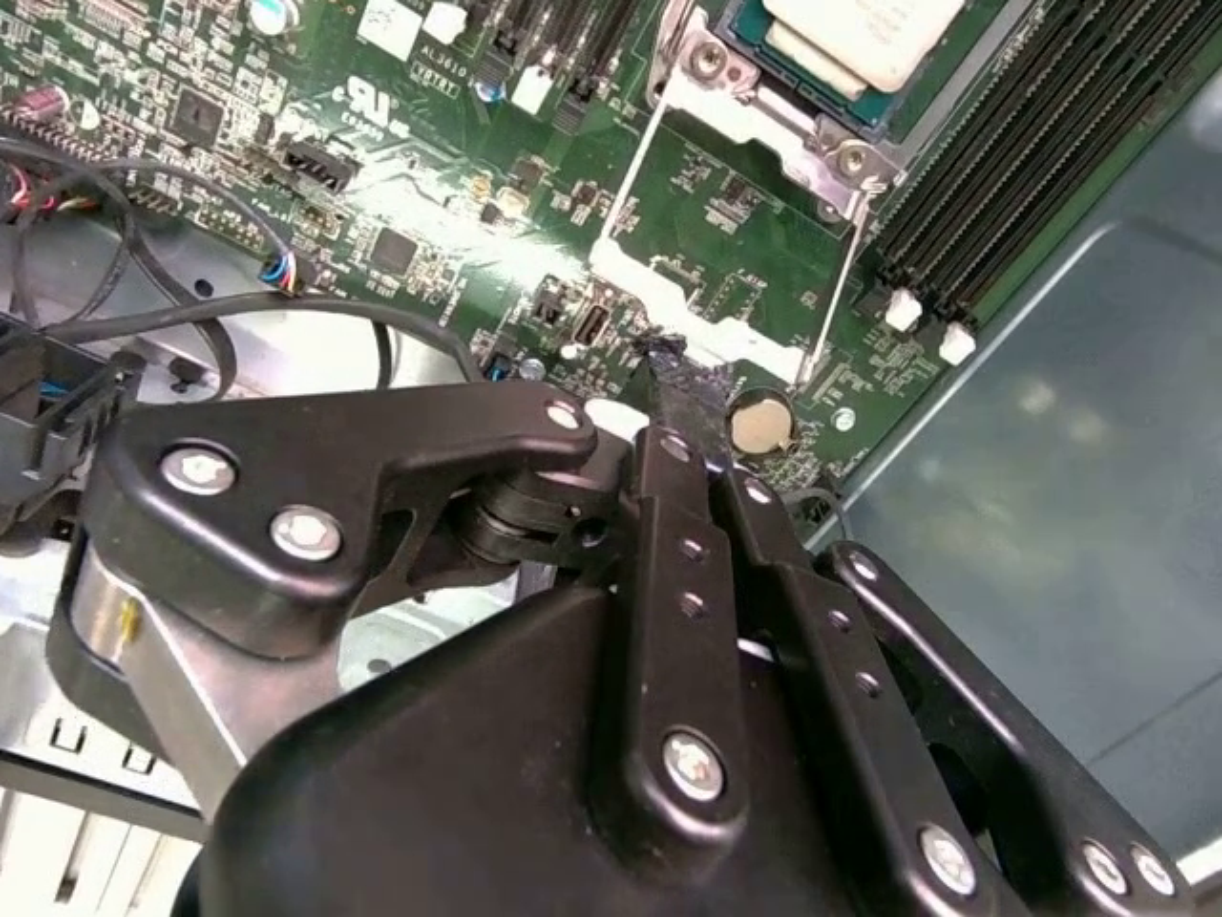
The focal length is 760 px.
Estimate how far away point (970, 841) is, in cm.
6.9
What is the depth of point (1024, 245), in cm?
21.0
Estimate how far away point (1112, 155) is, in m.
0.200
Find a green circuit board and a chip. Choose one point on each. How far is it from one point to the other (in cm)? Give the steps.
Green circuit board: pixel (489, 195), depth: about 20.8 cm
Chip: pixel (197, 119), depth: about 19.6 cm
Difference in the image plane: about 7.7 cm
Depth difference = 20.8 - 19.6 = 1.2 cm
Straight-line distance = sqrt(difference in the image plane^2 + depth difference^2) = sqrt(7.7^2 + 1.2^2) = 7.8 cm
